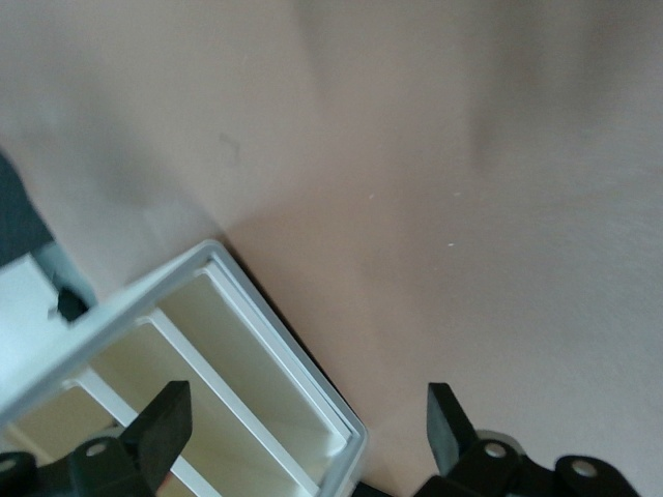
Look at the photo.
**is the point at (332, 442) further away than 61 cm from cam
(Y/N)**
N

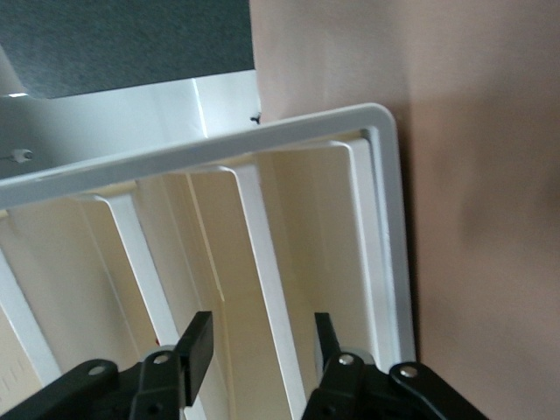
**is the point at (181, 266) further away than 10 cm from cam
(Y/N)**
Y

